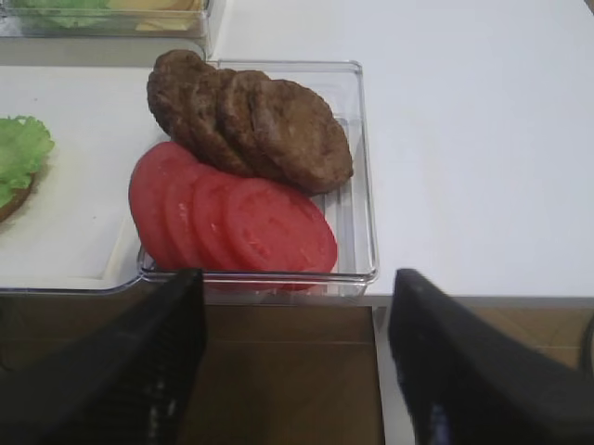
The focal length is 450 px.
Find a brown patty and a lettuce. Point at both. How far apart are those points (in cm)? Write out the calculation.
Brown patty: pixel (298, 132), depth ≈ 31.5 cm
Lettuce: pixel (25, 139), depth ≈ 34.6 cm
Gap in the image plane ≈ 20.6 cm
Depth gap = 34.6 − 31.5 = 3.1 cm
Straight-line distance = √(gap in the image plane² + depth gap²) = √(20.6² + 3.1²) = 20.8 cm
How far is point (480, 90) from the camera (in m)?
0.412
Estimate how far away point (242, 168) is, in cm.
30.5
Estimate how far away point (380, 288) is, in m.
0.294
